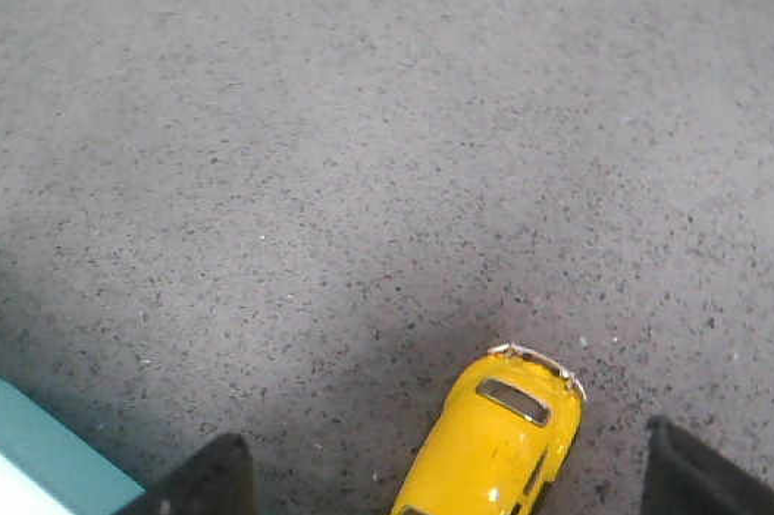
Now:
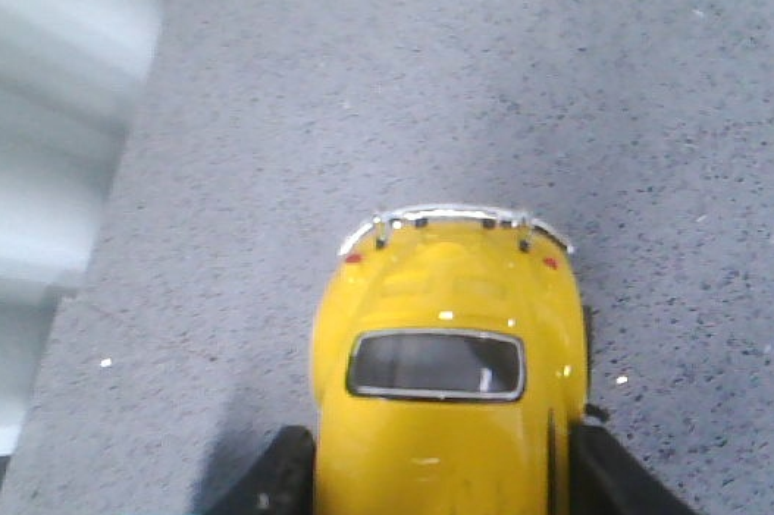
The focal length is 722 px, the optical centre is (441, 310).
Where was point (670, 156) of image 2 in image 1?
[492, 118]
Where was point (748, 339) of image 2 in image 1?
[523, 287]
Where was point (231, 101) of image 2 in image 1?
out of view
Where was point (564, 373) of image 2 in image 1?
moved
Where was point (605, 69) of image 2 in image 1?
[453, 34]
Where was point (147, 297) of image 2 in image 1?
out of view
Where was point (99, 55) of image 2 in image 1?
out of view
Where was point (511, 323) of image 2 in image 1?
moved
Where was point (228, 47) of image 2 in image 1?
out of view
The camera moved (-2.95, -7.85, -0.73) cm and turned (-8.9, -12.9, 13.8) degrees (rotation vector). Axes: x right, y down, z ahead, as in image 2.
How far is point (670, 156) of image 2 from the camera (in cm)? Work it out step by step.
In image 1: (492, 118)
Lens distortion: small
With the camera's turn undone = (492, 118) rotated by (8.9, 12.9, -13.8) degrees = (600, -45)
Parallax in y = -45 - 156 = -201 px
Pixels from centre = -45 - 310 = -355 px
Depth = (focal length * move down - pixels from centre * move ahead) / parallax = (722 * (-7.85) - (-355) * (-0.73)) / (-201) = (-5667.7 - 259.15) / (-201) = -5926.85 / (-201) = 29.5 cm
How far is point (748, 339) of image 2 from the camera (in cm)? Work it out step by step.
In image 1: (523, 287)
Lens distortion: small
With the camera's turn undone = (523, 287) rotated by (8.9, 12.9, -13.8) degrees = (674, 129)
Parallax in y = 129 - 339 = -210 px
Pixels from centre = 129 - 310 = -181 px
Depth = (focal length * move down - pixels from centre * move ahead) / parallax = (722 * (-7.85) - (-181) * (-0.73)) / (-210) = (-5667.7 - 132.13) / (-210) = -5799.83 / (-210) = 27.6 cm
